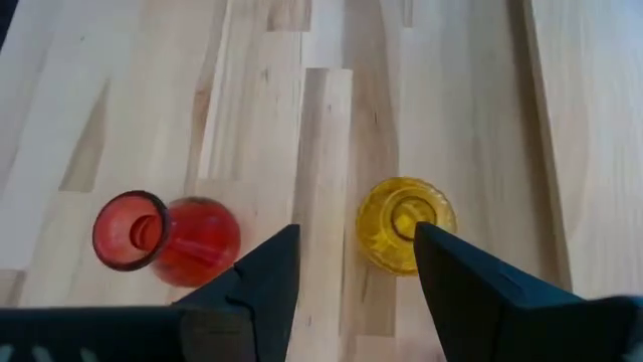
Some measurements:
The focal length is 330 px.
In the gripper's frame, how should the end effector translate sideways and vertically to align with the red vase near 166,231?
left by 0.097 m / down by 0.030 m
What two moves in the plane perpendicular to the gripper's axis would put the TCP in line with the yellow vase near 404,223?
right by 0.030 m / down by 0.028 m
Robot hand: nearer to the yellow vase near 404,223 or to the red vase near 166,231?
yellow vase
